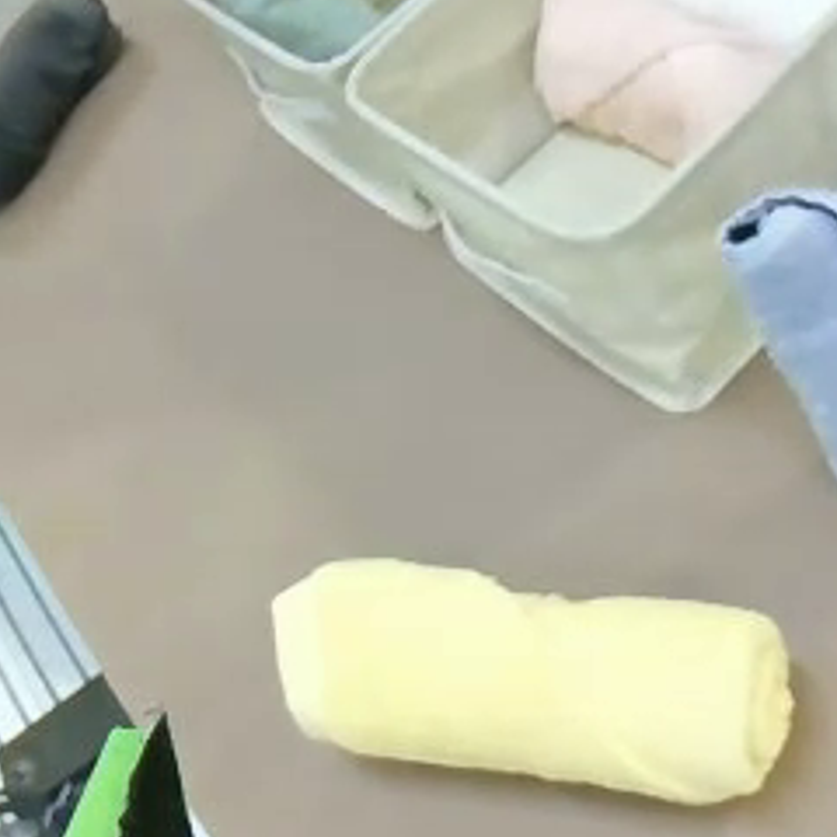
- To drag the yellow roll away from the centre of the photo, which way should it be pulled, right or left? Format: JSON
- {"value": "right"}
- In standard image coordinates, is the x value of the yellow roll less than half the image width? Format: JSON
- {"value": "no"}
